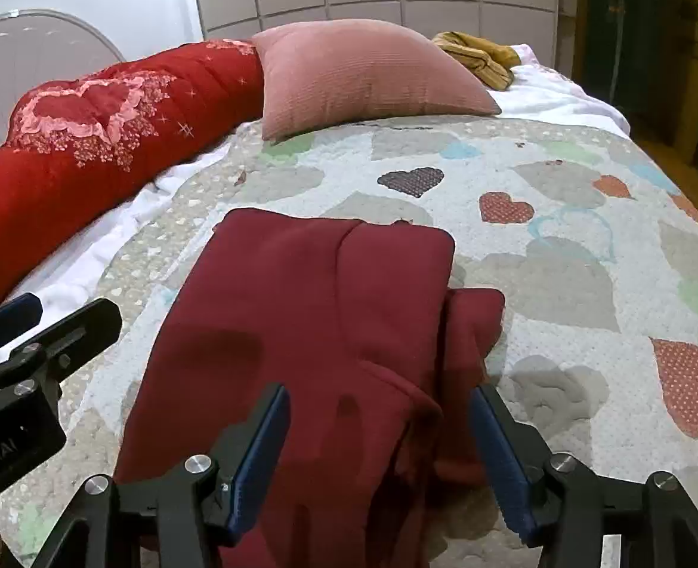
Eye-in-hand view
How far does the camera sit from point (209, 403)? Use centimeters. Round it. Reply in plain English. Point (209, 403) sits 18 centimeters from the camera.
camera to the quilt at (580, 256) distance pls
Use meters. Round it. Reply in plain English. From where the picture was taken, the quilt at (580, 256) is about 0.29 meters away.
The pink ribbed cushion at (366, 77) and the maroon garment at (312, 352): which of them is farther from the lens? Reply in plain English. Between the pink ribbed cushion at (366, 77) and the maroon garment at (312, 352), the object deeper in the scene is the pink ribbed cushion.
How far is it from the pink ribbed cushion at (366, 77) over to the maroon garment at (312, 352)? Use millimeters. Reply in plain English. The estimated distance from the maroon garment at (312, 352) to the pink ribbed cushion at (366, 77) is 488 millimeters.
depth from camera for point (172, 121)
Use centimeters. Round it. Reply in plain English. Point (172, 121) sits 53 centimeters from the camera.
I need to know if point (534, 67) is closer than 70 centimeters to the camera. No
